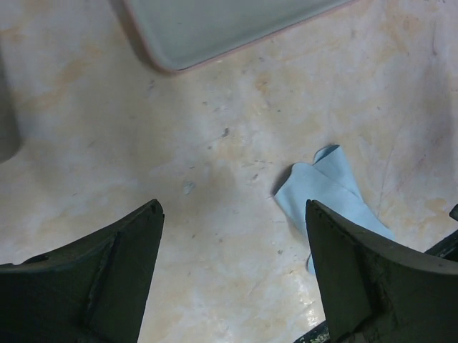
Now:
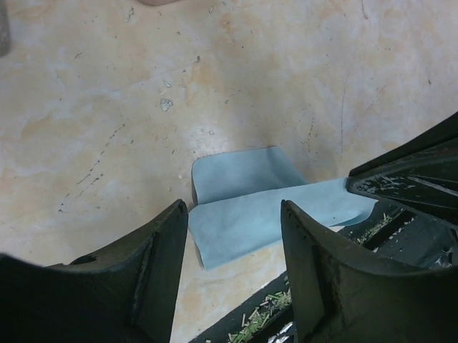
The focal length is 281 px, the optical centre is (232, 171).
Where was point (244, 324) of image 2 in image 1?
out of view
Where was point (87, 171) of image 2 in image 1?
hidden
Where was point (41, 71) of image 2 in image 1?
[52, 166]
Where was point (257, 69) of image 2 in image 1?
[293, 135]
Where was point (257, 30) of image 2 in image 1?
[298, 87]
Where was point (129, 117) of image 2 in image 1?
hidden
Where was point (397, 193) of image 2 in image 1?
moved
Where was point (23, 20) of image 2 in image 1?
[31, 111]
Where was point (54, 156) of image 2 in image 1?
hidden
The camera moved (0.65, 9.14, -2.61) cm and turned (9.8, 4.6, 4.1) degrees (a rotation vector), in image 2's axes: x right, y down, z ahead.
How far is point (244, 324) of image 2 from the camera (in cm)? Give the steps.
Same point in image 1: out of view, so can't triangulate
Estimated depth: about 24.1 cm
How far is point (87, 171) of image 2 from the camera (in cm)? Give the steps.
Same point in image 1: hidden, so can't triangulate
Estimated depth: about 17.8 cm
